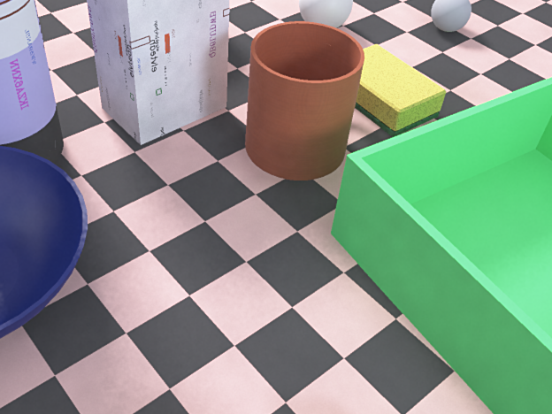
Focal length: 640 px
Need depth of the mug at x=297, y=110 from the camera. Give it in centimeters. Answer: Approximately 47.8 cm.
Give the depth of the ball at x=451, y=12 relative to the camera. Give it in centimeters. Answer: Looks like 69.1 cm.
Which of the sponge at x=395, y=93 and the surface at x=413, y=305 is the camera farther from? Answer: Probably the sponge at x=395, y=93.
Is the surface at x=411, y=3 at less than 200 cm from the camera? Reply YES or NO. Answer: YES
Measured from the camera, is the surface at x=411, y=310 farther than the surface at x=434, y=113? Reply YES or NO. Answer: NO
Distance between the sponge at x=395, y=93 and the ball at x=451, y=12 please
Give it in centimeters. Answer: Somewhere around 17.8 cm.
